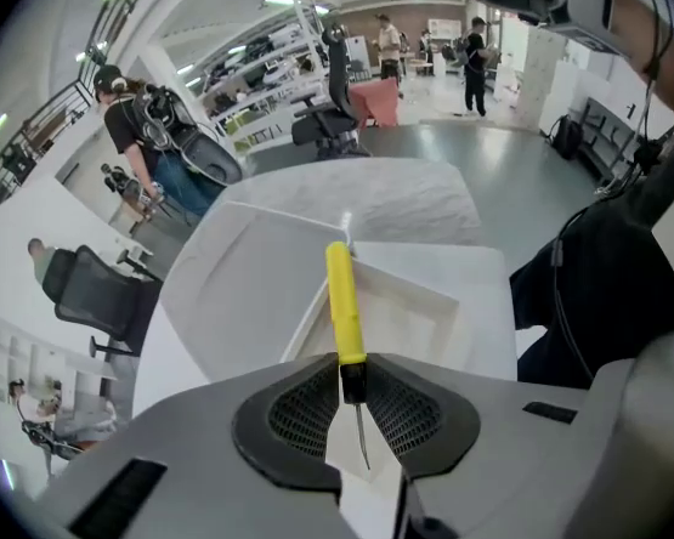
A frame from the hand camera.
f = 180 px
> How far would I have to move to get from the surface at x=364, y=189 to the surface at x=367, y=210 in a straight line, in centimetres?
~5.0 centimetres
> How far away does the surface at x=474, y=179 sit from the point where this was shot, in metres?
1.210 metres.
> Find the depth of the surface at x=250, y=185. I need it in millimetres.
Estimated at 457 millimetres.
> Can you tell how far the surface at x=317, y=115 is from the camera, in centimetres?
98.9 centimetres from the camera.
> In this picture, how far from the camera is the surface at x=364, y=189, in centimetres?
Close to 31.6 centimetres.
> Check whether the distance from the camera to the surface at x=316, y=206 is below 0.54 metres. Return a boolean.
true
